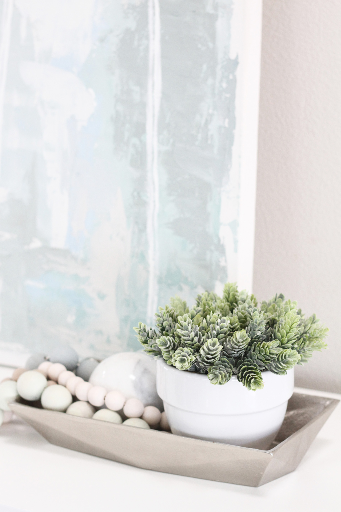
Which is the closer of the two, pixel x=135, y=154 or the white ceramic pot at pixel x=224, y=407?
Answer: The white ceramic pot at pixel x=224, y=407
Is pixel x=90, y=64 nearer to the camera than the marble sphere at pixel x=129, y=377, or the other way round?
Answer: The marble sphere at pixel x=129, y=377
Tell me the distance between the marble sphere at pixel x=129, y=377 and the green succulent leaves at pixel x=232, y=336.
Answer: 5.5 inches
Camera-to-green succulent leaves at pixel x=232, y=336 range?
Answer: 24.1 inches
